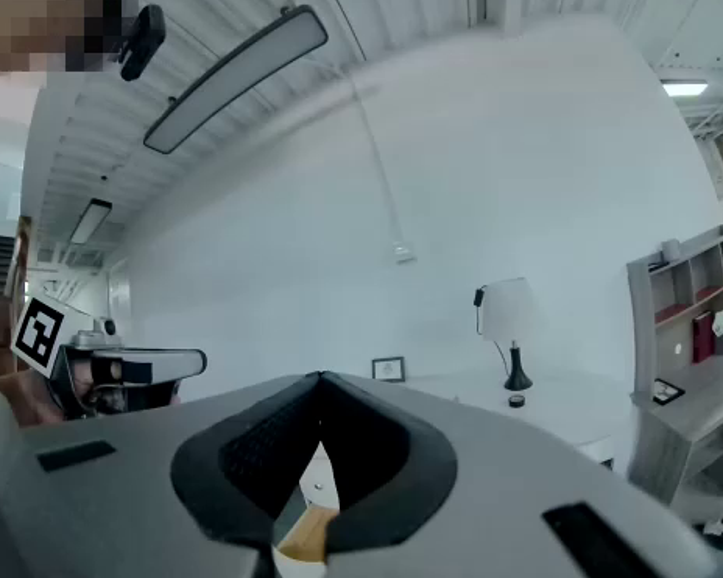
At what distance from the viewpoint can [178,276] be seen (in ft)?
5.232

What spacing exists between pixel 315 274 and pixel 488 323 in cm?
84.4

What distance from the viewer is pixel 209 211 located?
4.880ft

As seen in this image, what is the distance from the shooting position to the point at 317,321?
1.234m

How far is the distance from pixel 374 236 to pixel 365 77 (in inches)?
41.35

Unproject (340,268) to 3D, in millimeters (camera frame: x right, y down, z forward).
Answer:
(-107, -103, 1193)

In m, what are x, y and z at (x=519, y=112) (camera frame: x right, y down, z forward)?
(0.846, -0.849, 0.905)

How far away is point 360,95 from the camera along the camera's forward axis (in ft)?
3.741

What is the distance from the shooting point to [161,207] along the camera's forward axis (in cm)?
171.7

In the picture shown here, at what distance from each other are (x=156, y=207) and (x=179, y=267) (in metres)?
0.874

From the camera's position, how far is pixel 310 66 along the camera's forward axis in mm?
1074

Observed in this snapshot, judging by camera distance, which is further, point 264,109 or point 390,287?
point 264,109

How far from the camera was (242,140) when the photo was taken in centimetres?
140.3

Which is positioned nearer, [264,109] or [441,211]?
[441,211]

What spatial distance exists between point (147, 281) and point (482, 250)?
2770mm

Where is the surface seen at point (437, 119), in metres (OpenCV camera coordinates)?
(0.426, -0.865, 1.029)

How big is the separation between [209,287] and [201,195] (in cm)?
77.9

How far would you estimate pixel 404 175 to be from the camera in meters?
1.091

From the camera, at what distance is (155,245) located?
172.6 centimetres

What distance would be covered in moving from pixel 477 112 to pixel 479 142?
183 mm
